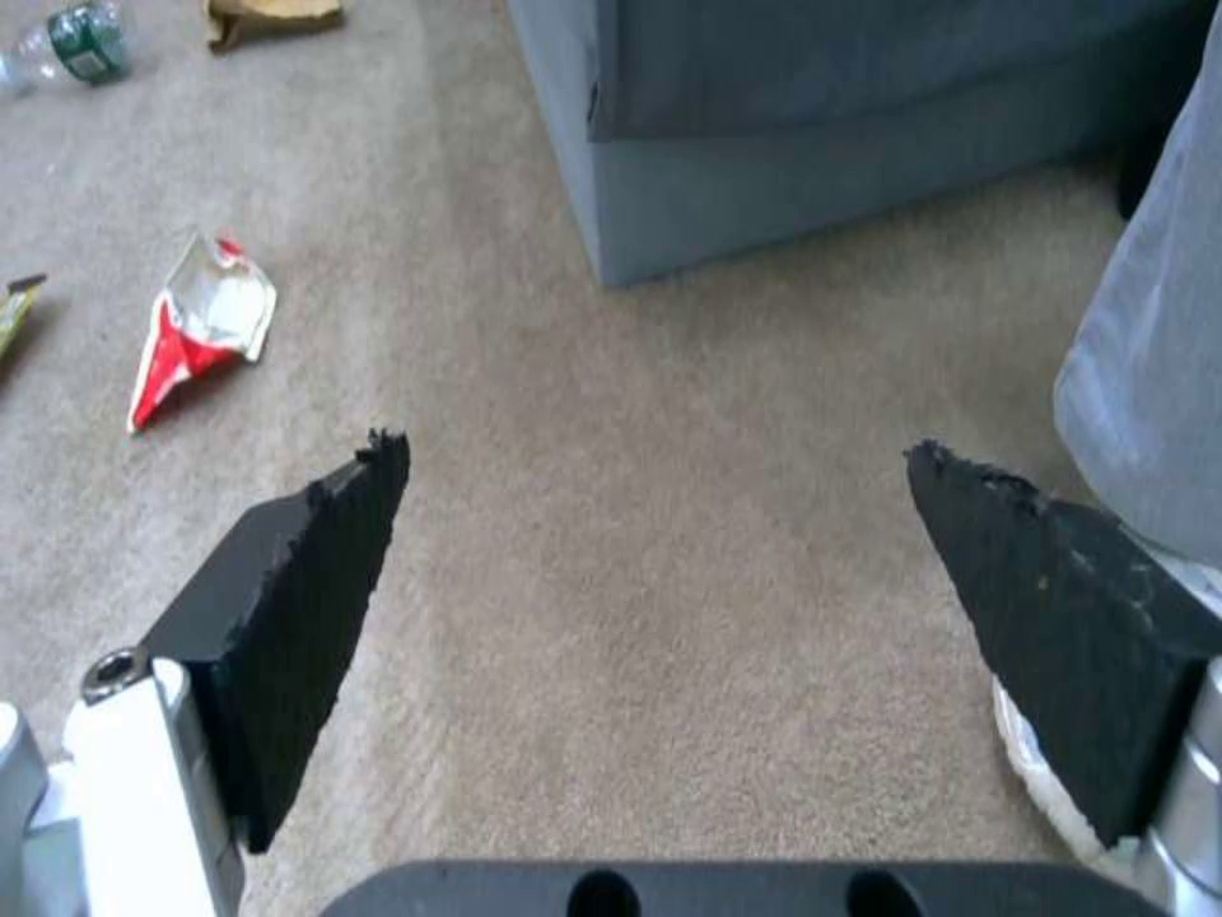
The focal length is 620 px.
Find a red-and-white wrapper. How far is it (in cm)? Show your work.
Position in the image: (205, 324)
Opposite edges: (149, 328), (259, 359)
Size in the image = sqrt((259 - 149)**2 + (359 - 328)**2) = 114 px
Actual size ~ 10.3 cm
Depth = focal length * actual size / size in the image = 620 * 10.3 / 114 = 56.0 cm
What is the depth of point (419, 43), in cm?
82.1
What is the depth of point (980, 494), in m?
0.110
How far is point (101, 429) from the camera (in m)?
0.522
